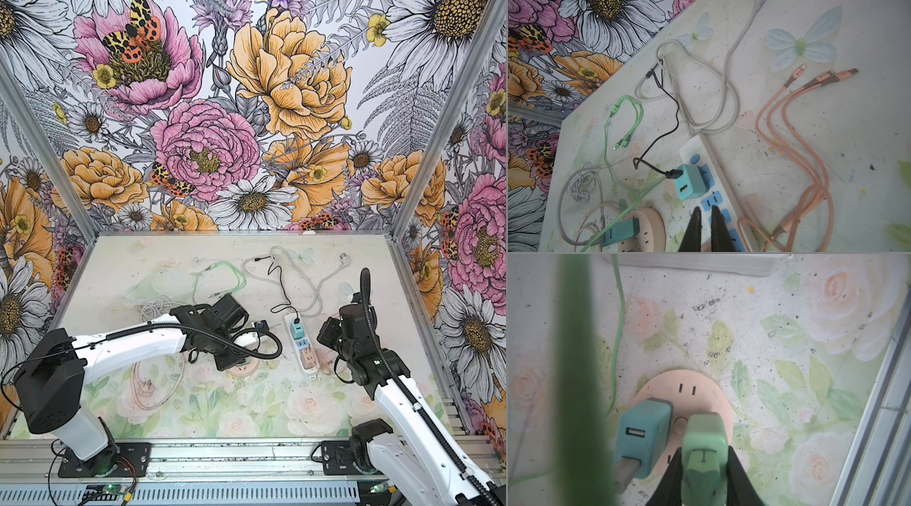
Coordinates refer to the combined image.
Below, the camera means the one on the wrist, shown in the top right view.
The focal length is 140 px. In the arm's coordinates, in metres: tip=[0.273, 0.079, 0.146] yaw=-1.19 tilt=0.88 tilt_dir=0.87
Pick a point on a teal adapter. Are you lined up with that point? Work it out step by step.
Teal adapter: at (691, 185)
Going straight down, the gripper lands at: (750, 193)
Error right in the image ≈ -0.056 m
Error up in the image ≈ 0.013 m
Image right, in the arm's axes = (cos(yaw), sin(yaw)) = (cos(-1.19), sin(-1.19)) = (0.372, -0.928)
Image up, in the arm's axes = (-sin(yaw), cos(yaw)) = (0.928, 0.372)
Move = error right × image right + error up × image up = -0.056 × (0.372, -0.928) + 0.013 × (0.928, 0.372) = (-0.009, 0.057) m
New position = tip + move = (0.273, 0.079) + (-0.009, 0.057) = (0.264, 0.136) m
Length of the move = √((-0.009)² + 0.057²) = 0.058 m
Lined up (within 0.02 m)? 0.058 ≥ 0.02, so no
